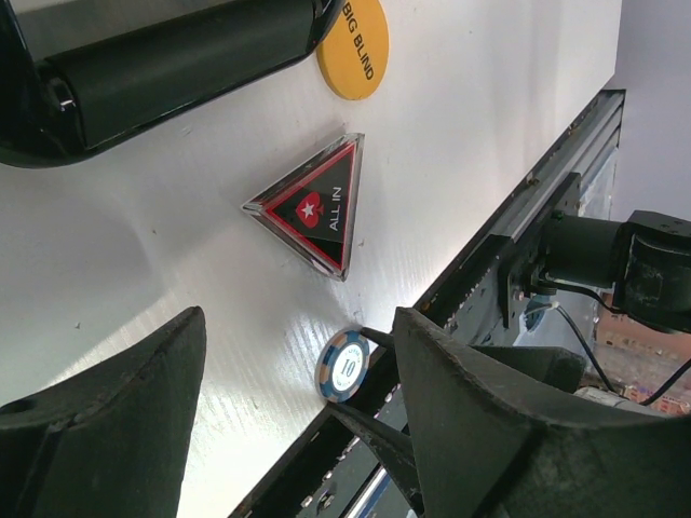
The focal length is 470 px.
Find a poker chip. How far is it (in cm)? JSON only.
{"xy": [341, 367], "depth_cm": 24.7}
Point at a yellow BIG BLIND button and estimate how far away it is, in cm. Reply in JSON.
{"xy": [354, 45], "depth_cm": 20.2}
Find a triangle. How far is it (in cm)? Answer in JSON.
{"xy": [303, 207], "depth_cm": 19.4}
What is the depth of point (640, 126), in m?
0.618
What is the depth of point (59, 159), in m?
0.114
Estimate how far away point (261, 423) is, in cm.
21.2
